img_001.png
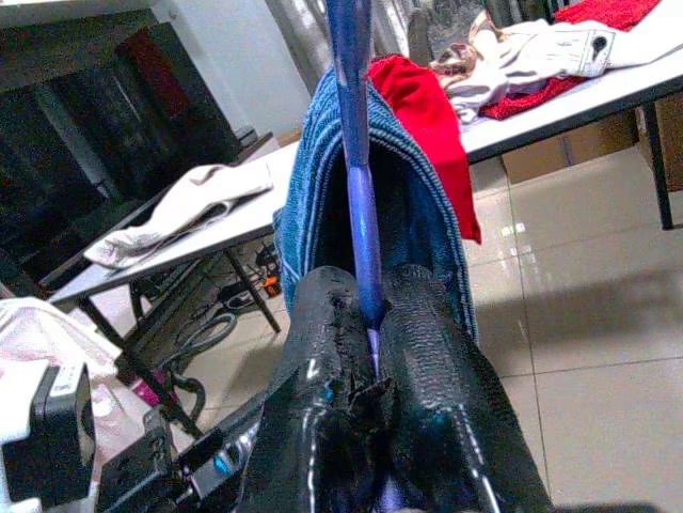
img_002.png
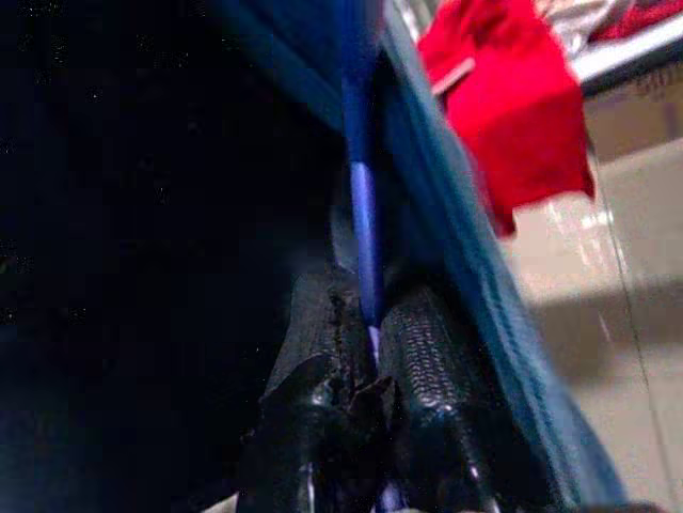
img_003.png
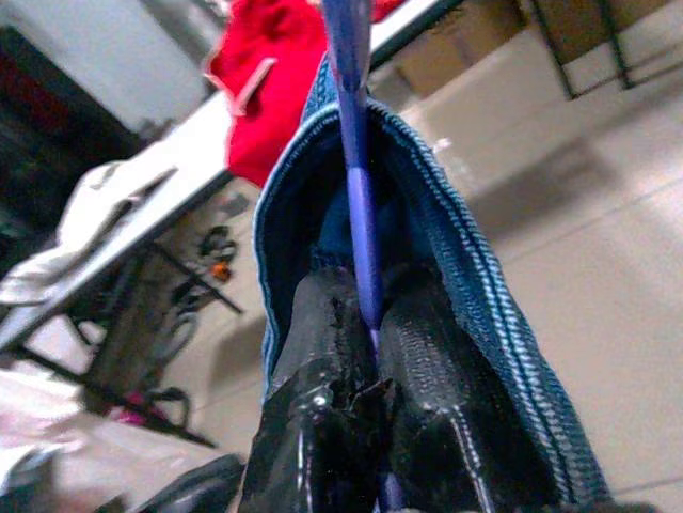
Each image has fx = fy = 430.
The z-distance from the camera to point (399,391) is 59 millimeters.
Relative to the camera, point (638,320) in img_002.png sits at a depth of 1010 millimeters.
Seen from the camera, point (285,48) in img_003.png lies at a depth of 679 millimeters.
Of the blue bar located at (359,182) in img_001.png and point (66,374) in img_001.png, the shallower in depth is the blue bar located at (359,182) in img_001.png.
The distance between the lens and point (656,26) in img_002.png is 493 millimeters.
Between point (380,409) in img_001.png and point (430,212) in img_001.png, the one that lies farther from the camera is point (430,212) in img_001.png.
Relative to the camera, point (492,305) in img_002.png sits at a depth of 77 millimeters.
